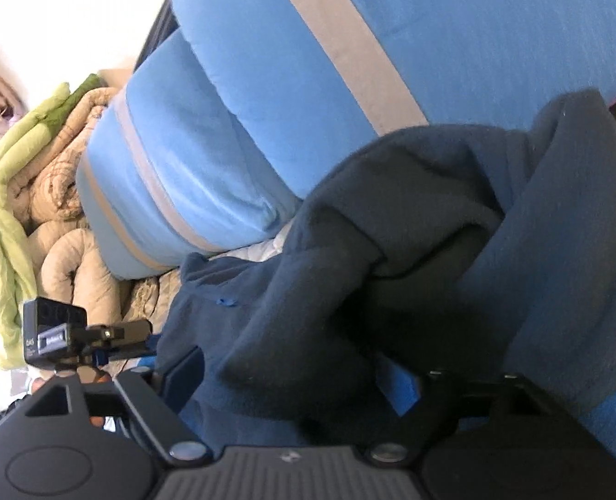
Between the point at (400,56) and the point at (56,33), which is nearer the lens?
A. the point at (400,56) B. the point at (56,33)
A
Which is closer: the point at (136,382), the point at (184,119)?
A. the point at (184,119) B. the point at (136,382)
B
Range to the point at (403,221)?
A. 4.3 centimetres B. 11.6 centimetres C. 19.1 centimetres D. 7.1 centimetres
B
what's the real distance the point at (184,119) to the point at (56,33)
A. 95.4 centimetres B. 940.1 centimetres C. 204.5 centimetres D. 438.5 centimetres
A
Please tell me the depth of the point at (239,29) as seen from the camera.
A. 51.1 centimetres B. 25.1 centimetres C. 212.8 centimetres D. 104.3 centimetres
B
